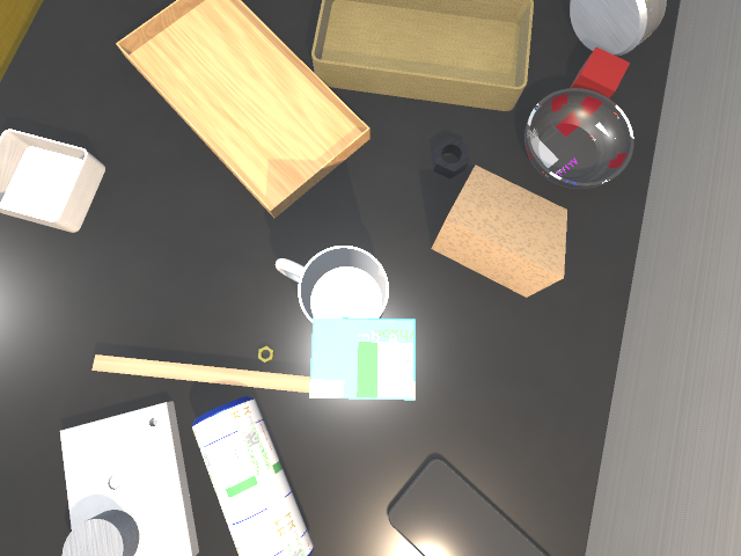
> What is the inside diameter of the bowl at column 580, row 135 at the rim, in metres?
0.095
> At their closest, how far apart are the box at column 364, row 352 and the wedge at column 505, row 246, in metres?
0.099
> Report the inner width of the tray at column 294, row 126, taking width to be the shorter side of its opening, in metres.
0.122
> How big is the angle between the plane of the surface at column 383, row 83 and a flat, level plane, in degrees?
90
